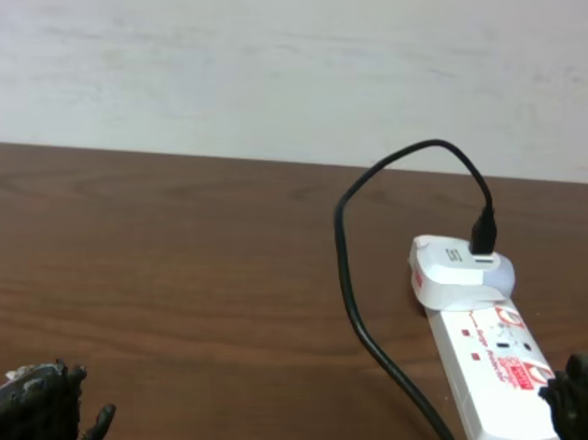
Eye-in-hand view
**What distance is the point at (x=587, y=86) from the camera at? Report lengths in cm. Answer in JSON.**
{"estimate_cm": 56.2}

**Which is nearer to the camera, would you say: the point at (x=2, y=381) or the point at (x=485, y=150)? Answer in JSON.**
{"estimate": "point at (x=2, y=381)"}

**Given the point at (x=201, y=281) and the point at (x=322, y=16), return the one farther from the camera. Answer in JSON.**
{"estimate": "point at (x=322, y=16)"}

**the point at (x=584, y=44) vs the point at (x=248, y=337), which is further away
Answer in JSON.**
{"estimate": "point at (x=584, y=44)"}

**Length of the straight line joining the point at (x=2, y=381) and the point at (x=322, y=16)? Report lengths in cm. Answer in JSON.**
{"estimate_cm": 46.1}

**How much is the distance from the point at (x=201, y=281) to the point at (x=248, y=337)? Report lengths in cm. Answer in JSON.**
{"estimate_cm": 7.6}

